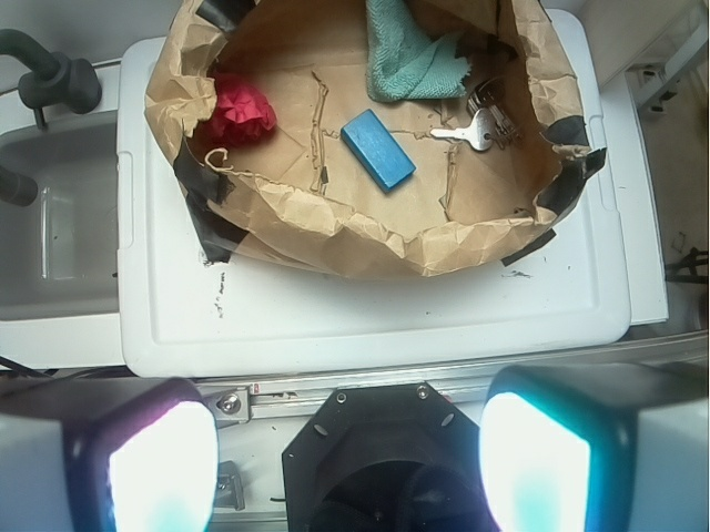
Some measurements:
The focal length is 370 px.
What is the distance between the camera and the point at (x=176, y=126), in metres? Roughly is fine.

about 0.19 metres

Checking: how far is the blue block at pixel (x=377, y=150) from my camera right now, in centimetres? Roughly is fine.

about 29 centimetres

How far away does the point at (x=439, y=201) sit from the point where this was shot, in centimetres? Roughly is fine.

about 29 centimetres

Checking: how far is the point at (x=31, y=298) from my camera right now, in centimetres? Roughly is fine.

about 30 centimetres

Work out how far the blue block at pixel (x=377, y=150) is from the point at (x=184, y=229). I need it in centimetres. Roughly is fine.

about 17 centimetres

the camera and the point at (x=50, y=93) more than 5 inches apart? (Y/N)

Y

